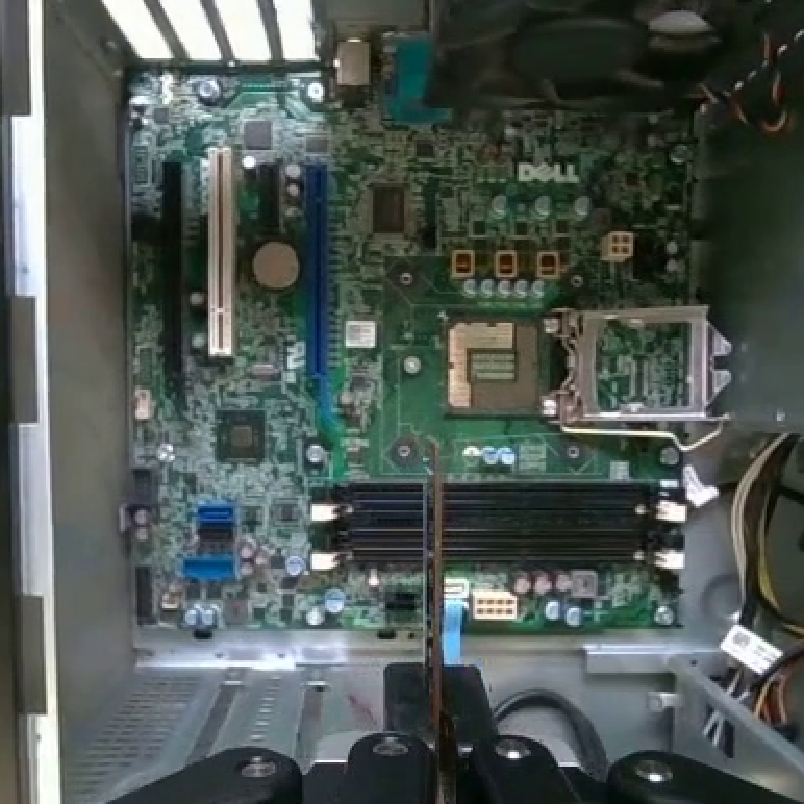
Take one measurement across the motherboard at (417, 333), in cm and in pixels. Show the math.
Real span ≈ 24.4 cm
Opposite edges: (414, 628), (421, 41)
Span in the image = sqrt((421 - 414)^2 + (628 - 41)^2) = 587 px
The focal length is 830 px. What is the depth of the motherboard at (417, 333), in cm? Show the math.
Distance = focal length * real span / span in the image = 830 * 24.4 / 587 = 34.5 cm
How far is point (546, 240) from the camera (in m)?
0.36
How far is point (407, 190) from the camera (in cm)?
35.6
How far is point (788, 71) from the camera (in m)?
0.29
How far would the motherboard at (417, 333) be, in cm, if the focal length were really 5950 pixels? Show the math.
Distance = focal length * real span / span in the image = 5950 * 24.4 / 587 = 247.3 cm
